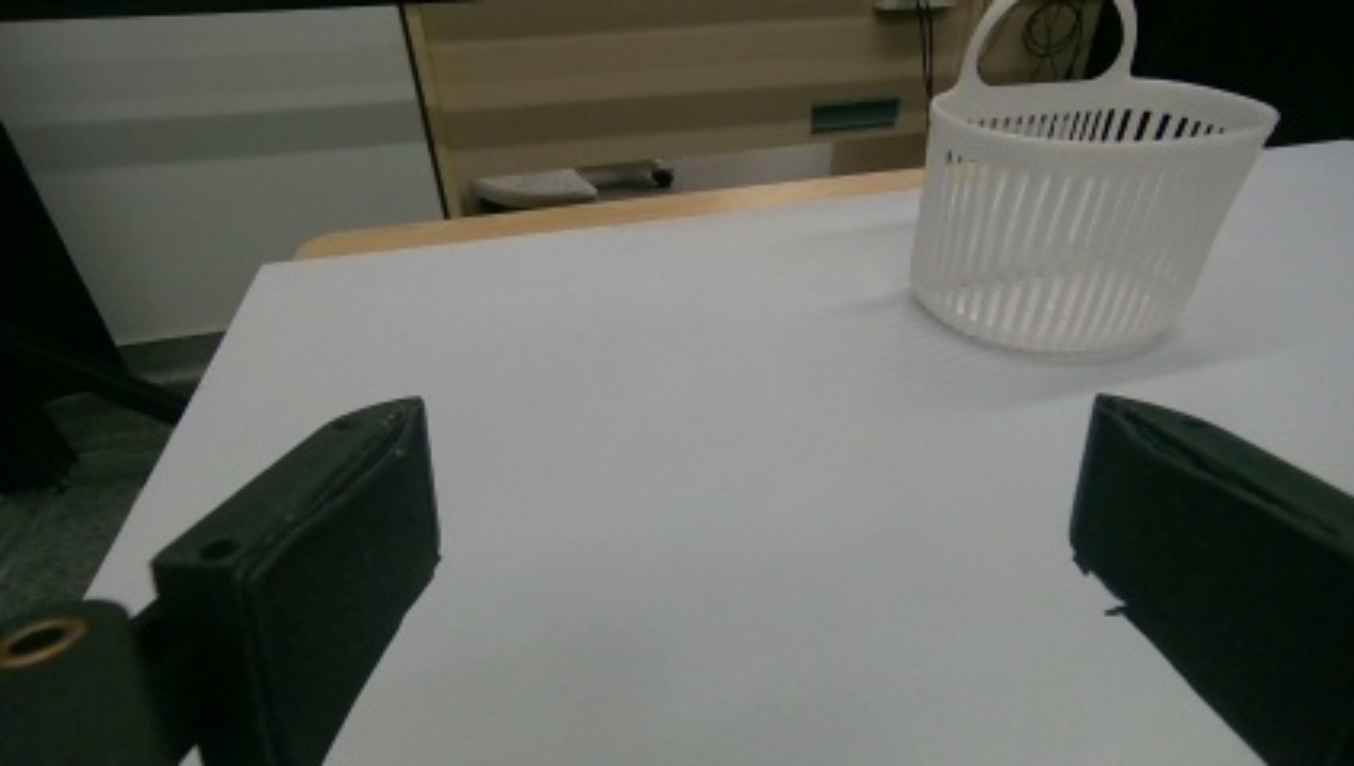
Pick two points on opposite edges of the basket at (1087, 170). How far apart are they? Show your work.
True size ≈ 12.8 cm
Edge pixels: (934, 110), (1208, 247)
Apparent size = √((1208 − 934)² + (247 − 110)²) = 306 px
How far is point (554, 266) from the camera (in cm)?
38.9
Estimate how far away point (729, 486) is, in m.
0.242
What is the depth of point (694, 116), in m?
1.447
